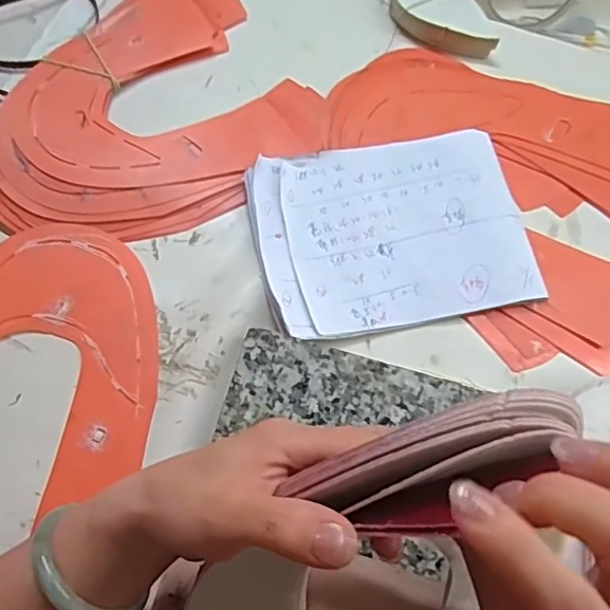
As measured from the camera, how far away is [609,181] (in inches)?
19.81

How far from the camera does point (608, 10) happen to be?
60.9 centimetres

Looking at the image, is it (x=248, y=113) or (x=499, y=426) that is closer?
(x=499, y=426)

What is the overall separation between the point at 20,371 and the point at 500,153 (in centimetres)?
40.6

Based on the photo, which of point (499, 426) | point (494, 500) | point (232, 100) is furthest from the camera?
point (232, 100)

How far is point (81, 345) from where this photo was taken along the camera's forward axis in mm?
422

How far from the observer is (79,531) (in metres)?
0.27

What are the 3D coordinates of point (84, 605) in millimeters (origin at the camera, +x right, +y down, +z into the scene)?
(-106, 143, 271)

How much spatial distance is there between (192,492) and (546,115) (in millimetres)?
439

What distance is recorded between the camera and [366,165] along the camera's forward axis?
0.48 meters

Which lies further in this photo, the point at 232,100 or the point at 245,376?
the point at 232,100

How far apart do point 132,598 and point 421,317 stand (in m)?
0.27

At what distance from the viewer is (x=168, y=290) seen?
442mm

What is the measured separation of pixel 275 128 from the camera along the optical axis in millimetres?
497

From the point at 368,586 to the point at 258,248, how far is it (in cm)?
24.5

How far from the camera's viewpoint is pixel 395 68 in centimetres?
52.8

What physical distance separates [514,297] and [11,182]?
38.6 centimetres

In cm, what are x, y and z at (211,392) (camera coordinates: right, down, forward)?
(-6.5, 6.1, 41.1)

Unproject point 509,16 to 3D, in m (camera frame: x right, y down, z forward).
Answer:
(0.200, -0.282, 0.621)

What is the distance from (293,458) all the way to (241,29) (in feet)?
1.37

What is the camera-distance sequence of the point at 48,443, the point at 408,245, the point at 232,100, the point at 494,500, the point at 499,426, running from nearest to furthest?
the point at 494,500 < the point at 499,426 < the point at 48,443 < the point at 408,245 < the point at 232,100

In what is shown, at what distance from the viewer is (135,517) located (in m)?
0.26
